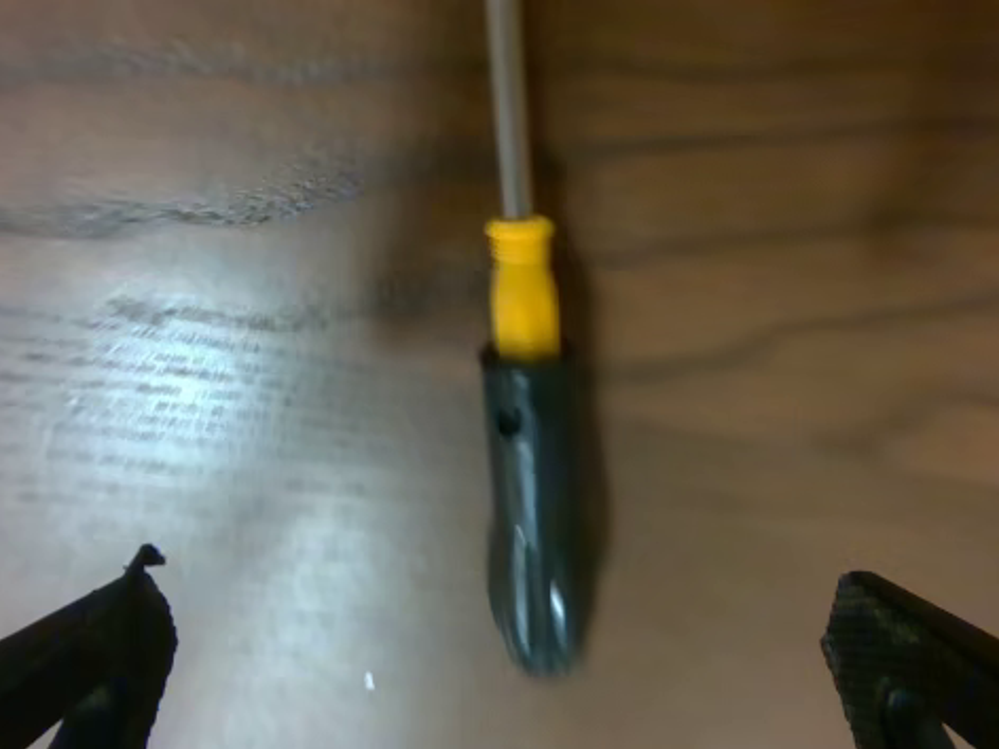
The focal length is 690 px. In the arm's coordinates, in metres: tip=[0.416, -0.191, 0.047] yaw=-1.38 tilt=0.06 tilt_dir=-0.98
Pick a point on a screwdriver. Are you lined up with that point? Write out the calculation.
Screwdriver: at (538, 606)
Going straight down, the gripper lands at: (482, 468)
Offset right in the image ≈ 0.011 m
Offset up in the image ≈ -0.031 m
Image right, in the arm's axes = (cos(yaw), sin(yaw)) = (cos(-1.38), sin(-1.38)) = (0.190, -0.982)
Image up, in the arm's axes = (-sin(yaw), cos(yaw)) = (0.982, 0.190)
Move = offset right × image right + offset up × image up = 0.011 × (0.190, -0.982) + (-0.031) × (0.982, 0.190) = (-0.028, -0.017) m
Target = tip + move = (0.416, -0.191) + (-0.028, -0.017) = (0.388, -0.208) m
Length of the move = √((-0.028)² + (-0.017)²) = 0.033 m
Lined up (within 0.02 m)? 0.033 ≥ 0.02, so no
